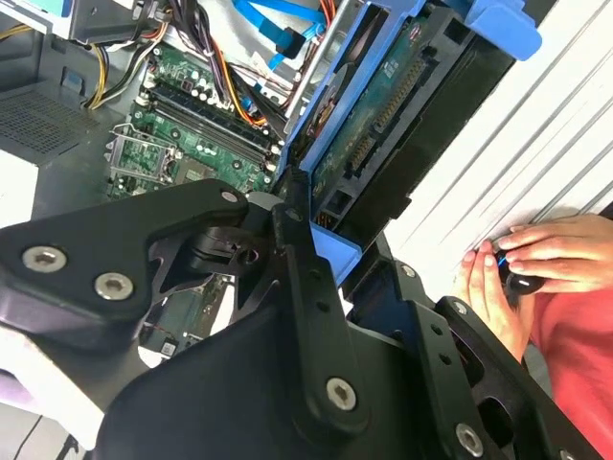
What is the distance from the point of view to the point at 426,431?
6.8cm

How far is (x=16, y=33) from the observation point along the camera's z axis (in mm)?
325

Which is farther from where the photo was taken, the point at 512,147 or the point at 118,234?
the point at 512,147

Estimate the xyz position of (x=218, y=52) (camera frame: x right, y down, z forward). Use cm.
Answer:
(-7.5, -15.4, 33.1)

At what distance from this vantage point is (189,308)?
1.515ft

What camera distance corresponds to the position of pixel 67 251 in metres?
0.07

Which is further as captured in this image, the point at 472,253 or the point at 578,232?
the point at 472,253

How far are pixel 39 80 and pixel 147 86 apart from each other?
0.13 meters

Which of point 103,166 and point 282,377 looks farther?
point 103,166

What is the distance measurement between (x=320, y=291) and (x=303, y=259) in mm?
11

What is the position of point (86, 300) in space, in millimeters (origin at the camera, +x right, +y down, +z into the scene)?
(-35, 12, 61)

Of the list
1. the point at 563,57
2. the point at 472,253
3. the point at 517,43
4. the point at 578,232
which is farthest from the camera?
the point at 472,253

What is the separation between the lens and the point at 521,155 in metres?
0.43

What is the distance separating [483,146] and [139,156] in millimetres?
395

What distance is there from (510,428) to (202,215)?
0.09 meters

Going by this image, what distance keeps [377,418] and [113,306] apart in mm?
50

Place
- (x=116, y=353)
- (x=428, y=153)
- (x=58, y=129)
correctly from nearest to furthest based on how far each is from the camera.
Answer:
(x=116, y=353)
(x=428, y=153)
(x=58, y=129)

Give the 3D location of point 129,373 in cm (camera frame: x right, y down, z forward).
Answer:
(-3.0, 2.5, 6.4)

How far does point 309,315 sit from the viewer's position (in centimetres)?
7.5

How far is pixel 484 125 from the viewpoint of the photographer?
1.370ft

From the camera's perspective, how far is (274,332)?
78mm

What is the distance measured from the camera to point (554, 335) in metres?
0.64

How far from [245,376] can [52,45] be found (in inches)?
18.39
